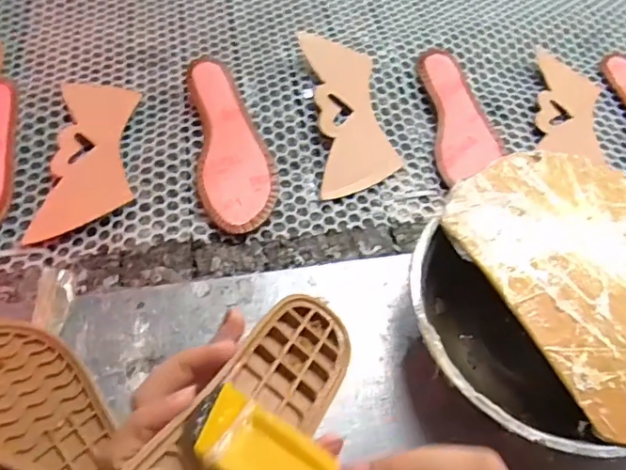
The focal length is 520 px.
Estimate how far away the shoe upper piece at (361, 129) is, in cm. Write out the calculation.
Edge pixels: (311, 32), (336, 199)
Physical size ≈ 19.0 cm
Apparent size = √((336 - 311)² + (199 - 32)²) = 169 px
Distance from the camera = focal length × physical size / apparent size = 520 × 19.0 / 169 = 58.5 cm
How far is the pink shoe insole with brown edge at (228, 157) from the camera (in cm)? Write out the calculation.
Edge pixels: (220, 62), (234, 234)
Physical size ≈ 18.3 cm
Apparent size = √((234 - 220)² + (234 - 62)²) = 173 px
Distance from the camera = focal length × physical size / apparent size = 520 × 18.3 / 173 = 55.0 cm
